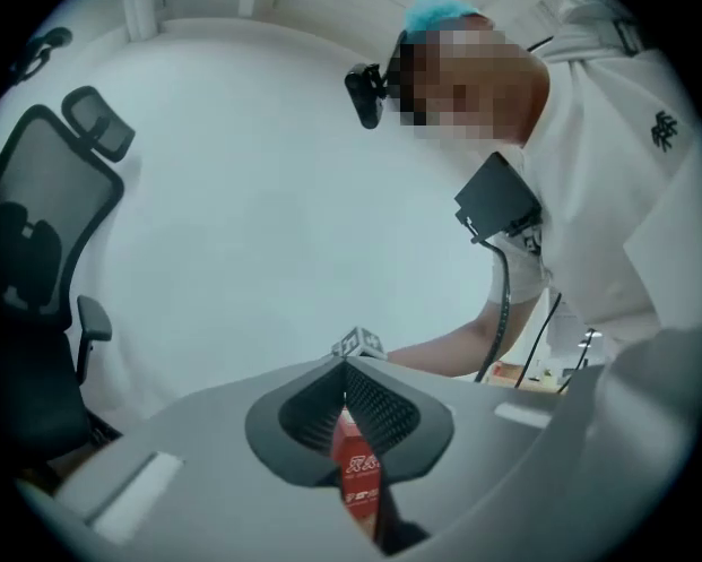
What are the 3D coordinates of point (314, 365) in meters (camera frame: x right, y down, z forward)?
(-0.022, 0.051, 0.096)

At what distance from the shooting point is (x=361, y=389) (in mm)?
90

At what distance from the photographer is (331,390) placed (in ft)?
0.302

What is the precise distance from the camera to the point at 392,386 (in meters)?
0.071

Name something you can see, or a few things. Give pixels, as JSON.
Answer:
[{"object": "box", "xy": [358, 480]}]

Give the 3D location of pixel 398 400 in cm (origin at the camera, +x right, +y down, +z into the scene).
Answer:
(2.0, 5.2, 6.4)

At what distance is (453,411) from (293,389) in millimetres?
67

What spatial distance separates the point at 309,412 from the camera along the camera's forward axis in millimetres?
72

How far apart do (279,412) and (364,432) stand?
6.6 centimetres

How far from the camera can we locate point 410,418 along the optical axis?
55 mm

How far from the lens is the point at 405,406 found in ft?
0.197

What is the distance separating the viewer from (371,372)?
0.086 metres

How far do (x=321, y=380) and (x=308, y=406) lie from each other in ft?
0.050

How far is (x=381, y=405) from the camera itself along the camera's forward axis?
0.074 metres
